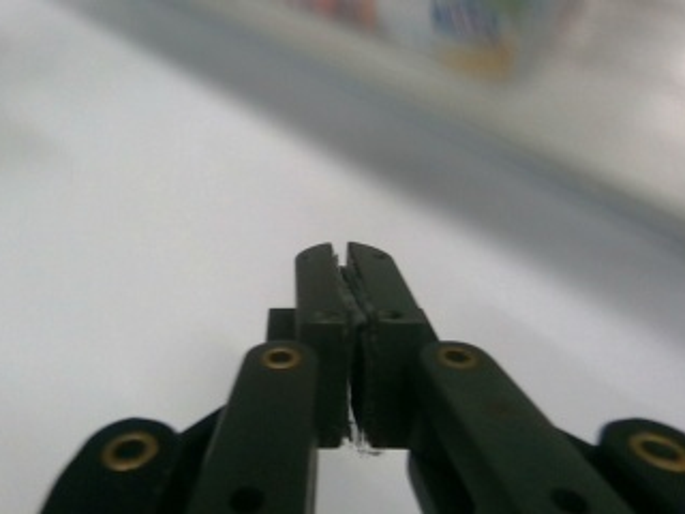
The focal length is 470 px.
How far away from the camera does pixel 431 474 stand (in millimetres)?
69

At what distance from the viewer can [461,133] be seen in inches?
8.83

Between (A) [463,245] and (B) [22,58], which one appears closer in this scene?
(A) [463,245]

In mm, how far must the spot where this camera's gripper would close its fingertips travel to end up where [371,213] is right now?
95

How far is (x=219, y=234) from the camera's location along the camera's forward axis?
200 millimetres

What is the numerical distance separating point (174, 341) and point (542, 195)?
0.536 feet

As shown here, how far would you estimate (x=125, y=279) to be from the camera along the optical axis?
0.620 feet

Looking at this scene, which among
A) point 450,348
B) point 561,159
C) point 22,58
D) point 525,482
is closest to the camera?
point 525,482

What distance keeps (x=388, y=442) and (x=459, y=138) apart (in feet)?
0.574

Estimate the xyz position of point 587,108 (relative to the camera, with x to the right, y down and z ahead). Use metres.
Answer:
(0.108, -0.066, 0.215)

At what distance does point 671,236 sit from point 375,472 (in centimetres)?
14.3

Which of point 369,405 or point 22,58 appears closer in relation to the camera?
point 369,405

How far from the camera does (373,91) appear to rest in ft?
0.801

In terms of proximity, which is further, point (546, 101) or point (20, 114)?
point (20, 114)

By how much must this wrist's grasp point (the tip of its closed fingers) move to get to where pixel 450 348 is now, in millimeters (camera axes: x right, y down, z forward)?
(18, 8, -37)

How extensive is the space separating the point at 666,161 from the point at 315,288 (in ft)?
0.583

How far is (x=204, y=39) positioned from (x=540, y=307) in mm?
239

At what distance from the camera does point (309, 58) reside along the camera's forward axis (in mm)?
261

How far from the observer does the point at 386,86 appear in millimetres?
244

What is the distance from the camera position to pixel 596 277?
0.186 m

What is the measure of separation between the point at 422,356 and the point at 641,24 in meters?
0.257

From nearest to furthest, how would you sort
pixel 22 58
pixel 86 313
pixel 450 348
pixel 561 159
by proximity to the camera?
pixel 450 348 < pixel 86 313 < pixel 561 159 < pixel 22 58

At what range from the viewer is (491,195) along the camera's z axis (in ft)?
0.677

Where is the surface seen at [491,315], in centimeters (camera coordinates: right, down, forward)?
(5.5, 2.2, 17.8)

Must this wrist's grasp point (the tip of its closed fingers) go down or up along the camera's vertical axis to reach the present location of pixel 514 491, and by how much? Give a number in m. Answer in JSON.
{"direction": "down", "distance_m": 0.017}

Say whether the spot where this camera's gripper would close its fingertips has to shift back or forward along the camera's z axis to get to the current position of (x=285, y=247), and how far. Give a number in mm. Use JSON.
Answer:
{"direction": "forward", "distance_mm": 83}

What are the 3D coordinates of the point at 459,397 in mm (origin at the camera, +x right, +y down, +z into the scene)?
(16, 19, 64)
